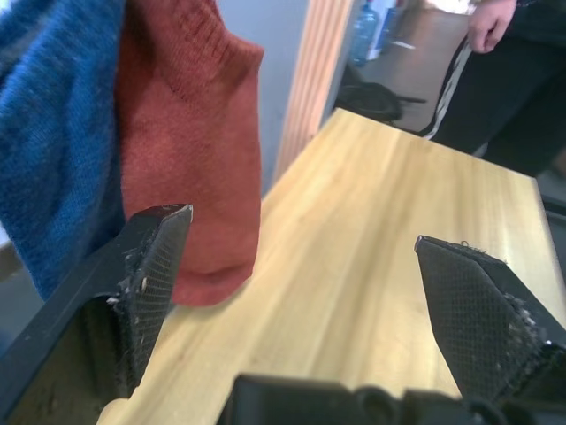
Say whether pixel [195, 402] is located less than 200 mm from the camera that shot this.
1. Yes
2. No
2
How far does the camera sit from pixel [343, 260]?
1. 330 mm
2. 467 mm
3. 931 mm
4. 659 mm
1
what is the distance from camera to pixel [346, 237] minus the distance to pixel [223, 302]
1. 219 mm
2. 111 mm
3. 56 mm
3
depth from camera for pixel [311, 342]
1. 59 mm
2. 271 mm
3. 27 mm
4. 126 mm
2
